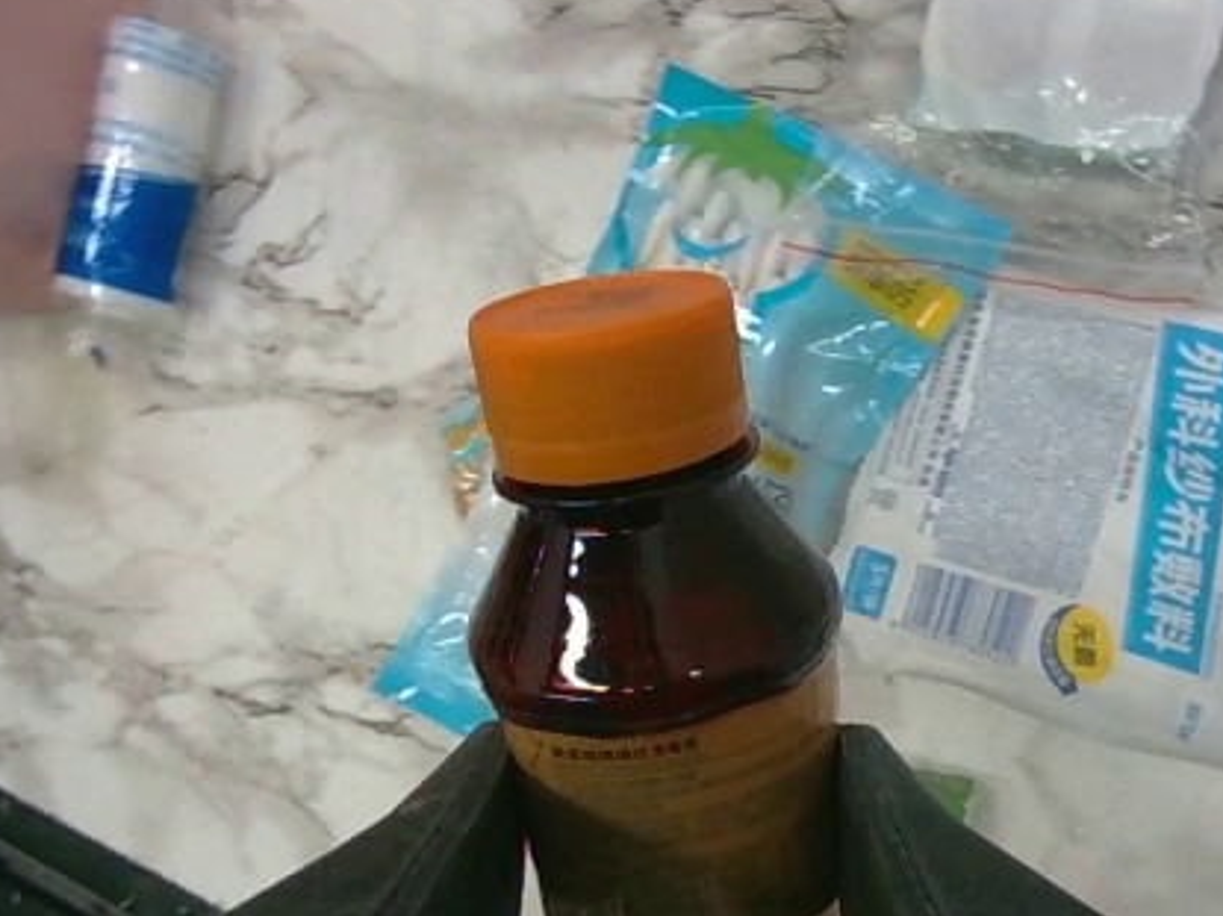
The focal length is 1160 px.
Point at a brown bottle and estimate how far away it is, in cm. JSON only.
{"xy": [673, 767], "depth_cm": 12.2}
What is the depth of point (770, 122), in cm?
27.4
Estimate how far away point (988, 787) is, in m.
0.28
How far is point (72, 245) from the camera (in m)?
0.33
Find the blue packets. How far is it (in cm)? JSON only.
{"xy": [1083, 505], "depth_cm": 25.5}
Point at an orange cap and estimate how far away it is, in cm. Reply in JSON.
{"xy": [611, 372], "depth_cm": 11.2}
